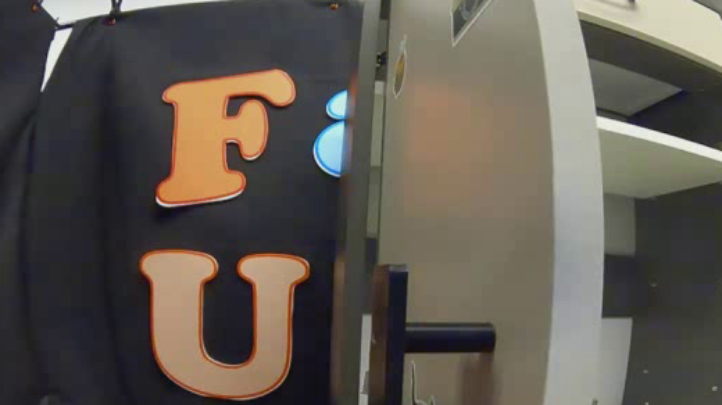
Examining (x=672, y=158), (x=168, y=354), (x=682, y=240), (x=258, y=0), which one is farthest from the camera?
(x=258, y=0)

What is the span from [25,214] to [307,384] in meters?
0.763

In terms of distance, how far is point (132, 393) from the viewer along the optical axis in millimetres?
770

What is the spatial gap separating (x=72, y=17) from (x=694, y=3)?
1.338 metres

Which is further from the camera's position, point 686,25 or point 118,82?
point 118,82

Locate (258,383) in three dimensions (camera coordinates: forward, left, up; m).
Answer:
(0.790, 0.207, -0.398)

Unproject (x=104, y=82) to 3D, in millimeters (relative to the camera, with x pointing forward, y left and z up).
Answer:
(889, 592, 348)

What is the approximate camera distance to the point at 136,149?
0.856 metres

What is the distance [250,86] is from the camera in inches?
35.36

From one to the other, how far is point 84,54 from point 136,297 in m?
0.683

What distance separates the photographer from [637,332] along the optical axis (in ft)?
2.031

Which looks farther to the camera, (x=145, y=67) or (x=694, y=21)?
(x=145, y=67)

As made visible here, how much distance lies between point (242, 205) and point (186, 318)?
0.903ft

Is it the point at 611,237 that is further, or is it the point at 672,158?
the point at 611,237

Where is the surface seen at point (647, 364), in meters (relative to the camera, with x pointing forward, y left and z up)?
(0.572, -0.475, -0.279)

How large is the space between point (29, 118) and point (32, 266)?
39.6cm

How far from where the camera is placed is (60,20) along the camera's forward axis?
90.9cm

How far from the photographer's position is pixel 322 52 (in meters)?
0.934

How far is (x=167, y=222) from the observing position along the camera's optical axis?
2.734 feet

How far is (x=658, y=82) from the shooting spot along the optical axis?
0.532 meters

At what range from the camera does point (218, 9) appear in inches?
37.50

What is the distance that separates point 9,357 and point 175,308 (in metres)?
0.401

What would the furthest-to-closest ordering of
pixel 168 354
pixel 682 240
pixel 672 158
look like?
pixel 168 354, pixel 682 240, pixel 672 158
